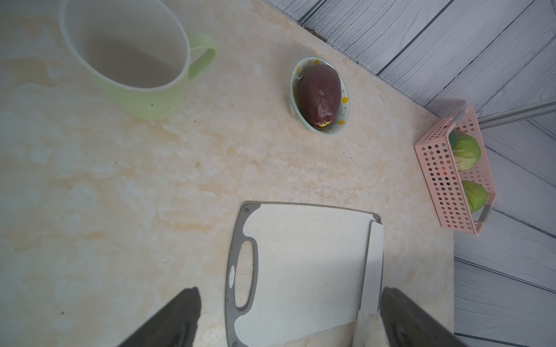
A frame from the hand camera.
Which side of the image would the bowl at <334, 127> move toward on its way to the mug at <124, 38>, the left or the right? left
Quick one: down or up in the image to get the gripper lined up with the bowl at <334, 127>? up
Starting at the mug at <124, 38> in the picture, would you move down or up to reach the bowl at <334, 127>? down
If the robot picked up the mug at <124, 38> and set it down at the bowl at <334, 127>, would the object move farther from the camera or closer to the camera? farther
